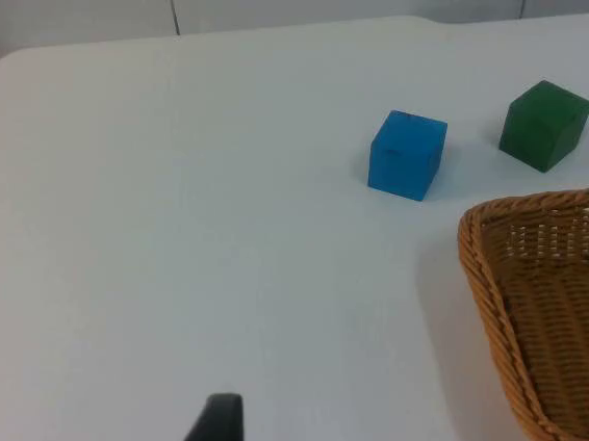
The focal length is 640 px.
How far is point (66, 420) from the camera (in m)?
0.439
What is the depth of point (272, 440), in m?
0.417
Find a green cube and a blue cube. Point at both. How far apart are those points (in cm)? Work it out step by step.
Green cube: at (542, 126), depth ≈ 53.0 cm
Blue cube: at (407, 154), depth ≈ 51.7 cm
Offset across the image ≈ 11.6 cm
Depth offset = 53.0 - 51.7 = 1.3 cm
Straight-line distance = √(offset across the image² + depth offset²) = √(11.6² + 1.3²) = 11.7 cm
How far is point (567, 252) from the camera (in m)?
0.468
